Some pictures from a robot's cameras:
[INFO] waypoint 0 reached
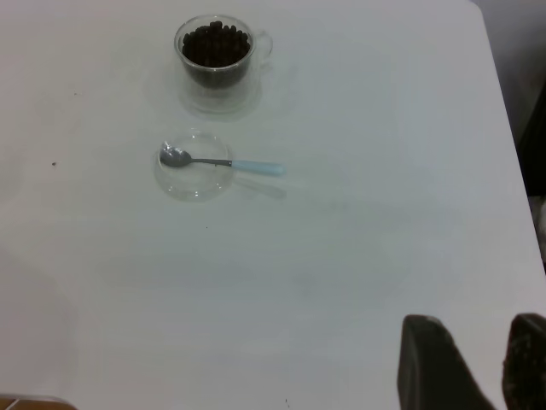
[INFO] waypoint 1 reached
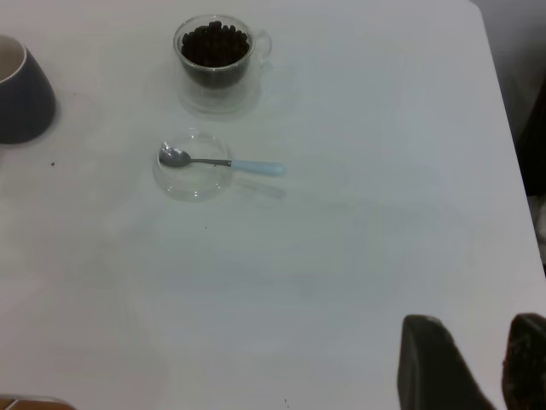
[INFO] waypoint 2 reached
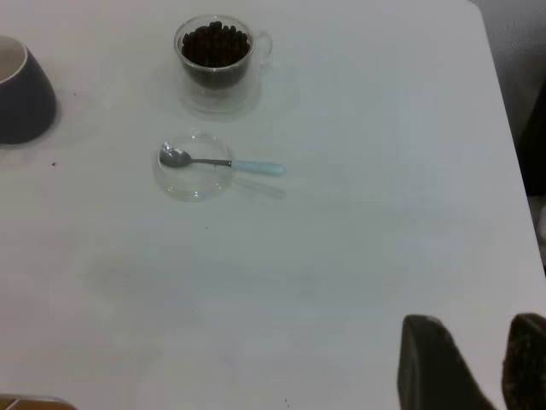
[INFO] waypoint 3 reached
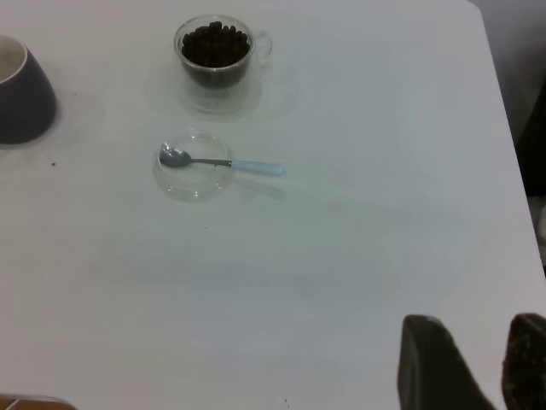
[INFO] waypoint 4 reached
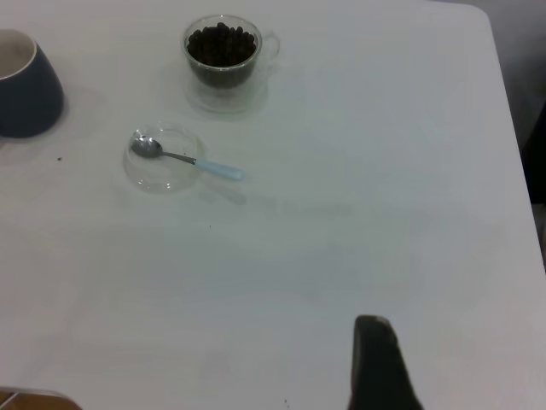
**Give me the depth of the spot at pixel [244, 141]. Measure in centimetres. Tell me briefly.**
The spot at pixel [244, 141] sits about 58 centimeters away.

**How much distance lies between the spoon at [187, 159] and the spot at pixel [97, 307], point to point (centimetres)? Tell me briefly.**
I'd say 18 centimeters.

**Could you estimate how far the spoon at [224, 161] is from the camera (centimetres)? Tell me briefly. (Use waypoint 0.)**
It's about 56 centimeters away.

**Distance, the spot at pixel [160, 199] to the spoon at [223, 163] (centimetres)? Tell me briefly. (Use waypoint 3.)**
~8 centimeters

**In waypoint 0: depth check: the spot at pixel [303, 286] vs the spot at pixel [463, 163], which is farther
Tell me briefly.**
The more distant is the spot at pixel [463, 163].

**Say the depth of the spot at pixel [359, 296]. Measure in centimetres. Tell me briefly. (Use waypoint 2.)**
Estimated at 49 centimeters.

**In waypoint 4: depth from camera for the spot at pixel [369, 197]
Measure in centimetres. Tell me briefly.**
55 centimeters or so.

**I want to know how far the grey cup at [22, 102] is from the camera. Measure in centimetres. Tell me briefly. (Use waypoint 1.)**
It's about 53 centimeters away.

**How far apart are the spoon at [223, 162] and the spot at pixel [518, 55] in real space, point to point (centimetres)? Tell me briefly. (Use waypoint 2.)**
About 64 centimeters.

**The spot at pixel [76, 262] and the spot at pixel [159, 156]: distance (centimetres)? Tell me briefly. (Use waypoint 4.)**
I get 14 centimeters.

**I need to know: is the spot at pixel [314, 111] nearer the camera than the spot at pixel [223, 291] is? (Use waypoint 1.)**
No

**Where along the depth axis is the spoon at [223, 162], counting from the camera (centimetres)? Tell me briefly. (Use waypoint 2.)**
The camera is 57 centimeters from the spoon at [223, 162].

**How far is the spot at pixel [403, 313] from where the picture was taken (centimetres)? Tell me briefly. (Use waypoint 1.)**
Approximately 48 centimeters.

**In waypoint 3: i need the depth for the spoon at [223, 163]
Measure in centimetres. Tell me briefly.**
Approximately 56 centimeters.

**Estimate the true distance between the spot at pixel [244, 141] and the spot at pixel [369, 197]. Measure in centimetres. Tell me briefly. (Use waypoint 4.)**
It's about 15 centimeters.

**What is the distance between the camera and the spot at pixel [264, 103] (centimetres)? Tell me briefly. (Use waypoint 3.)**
61 centimeters.

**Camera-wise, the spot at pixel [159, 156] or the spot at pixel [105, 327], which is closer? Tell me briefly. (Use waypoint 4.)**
The spot at pixel [105, 327] is closer.

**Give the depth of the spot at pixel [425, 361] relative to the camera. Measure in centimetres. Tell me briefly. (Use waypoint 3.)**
Roughly 10 centimeters.

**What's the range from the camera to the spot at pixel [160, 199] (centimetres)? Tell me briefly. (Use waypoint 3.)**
Maybe 54 centimeters.

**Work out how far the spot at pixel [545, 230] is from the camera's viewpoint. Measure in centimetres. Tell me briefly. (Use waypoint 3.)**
The camera is 85 centimeters from the spot at pixel [545, 230].

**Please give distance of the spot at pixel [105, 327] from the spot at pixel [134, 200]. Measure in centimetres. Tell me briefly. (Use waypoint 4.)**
My estimate is 13 centimeters.

